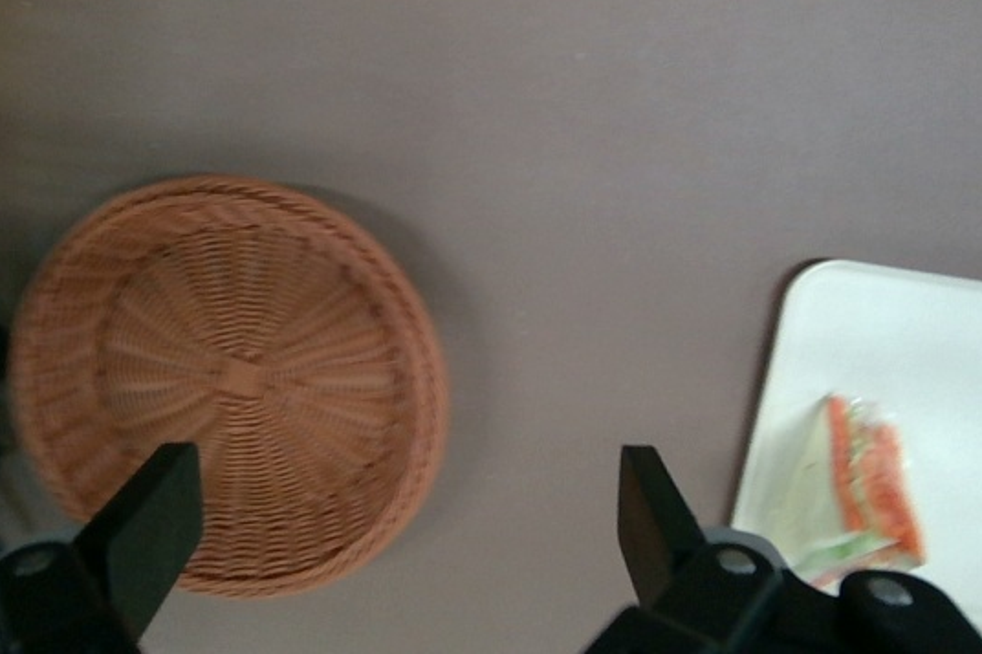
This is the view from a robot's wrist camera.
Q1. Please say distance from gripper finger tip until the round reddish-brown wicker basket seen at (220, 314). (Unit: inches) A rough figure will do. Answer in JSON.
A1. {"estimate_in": 15}

